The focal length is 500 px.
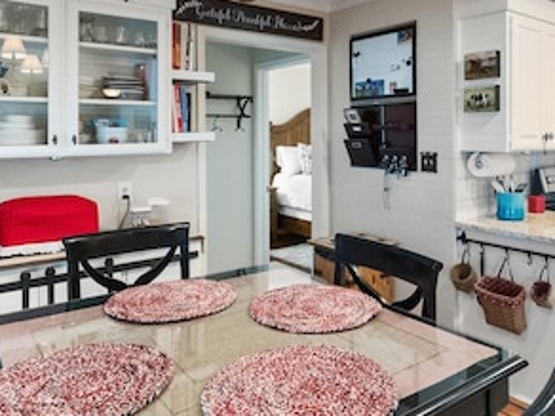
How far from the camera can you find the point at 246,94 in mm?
4773

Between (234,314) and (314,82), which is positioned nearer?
(234,314)

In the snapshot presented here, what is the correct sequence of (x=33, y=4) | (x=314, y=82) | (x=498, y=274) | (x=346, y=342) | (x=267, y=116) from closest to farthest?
(x=346, y=342)
(x=33, y=4)
(x=498, y=274)
(x=314, y=82)
(x=267, y=116)

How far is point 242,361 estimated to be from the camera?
133 centimetres

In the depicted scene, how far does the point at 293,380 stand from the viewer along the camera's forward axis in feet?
3.99

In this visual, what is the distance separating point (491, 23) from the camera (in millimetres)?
2736

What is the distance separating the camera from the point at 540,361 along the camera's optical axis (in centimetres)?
271

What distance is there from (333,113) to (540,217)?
1669 millimetres

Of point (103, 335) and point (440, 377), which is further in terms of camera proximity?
point (103, 335)

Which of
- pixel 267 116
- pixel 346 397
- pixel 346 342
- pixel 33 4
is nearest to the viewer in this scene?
pixel 346 397

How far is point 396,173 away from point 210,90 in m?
2.01

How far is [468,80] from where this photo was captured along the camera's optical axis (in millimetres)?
2923

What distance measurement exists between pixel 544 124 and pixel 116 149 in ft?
8.45

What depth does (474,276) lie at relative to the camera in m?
2.96

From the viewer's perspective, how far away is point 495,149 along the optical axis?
2.86 metres

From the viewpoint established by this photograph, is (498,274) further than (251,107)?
No

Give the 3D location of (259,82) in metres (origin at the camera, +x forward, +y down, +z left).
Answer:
(4.74, -1.24, 0.16)

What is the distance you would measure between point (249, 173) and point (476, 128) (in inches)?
94.9

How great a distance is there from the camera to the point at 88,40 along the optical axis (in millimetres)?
2611

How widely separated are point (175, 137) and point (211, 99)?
5.80ft

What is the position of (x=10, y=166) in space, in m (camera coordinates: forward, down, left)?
(2.67, -0.24, 1.34)

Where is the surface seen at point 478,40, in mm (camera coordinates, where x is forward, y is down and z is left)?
(2829, -1028, -1238)

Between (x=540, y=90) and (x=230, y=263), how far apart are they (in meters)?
3.04
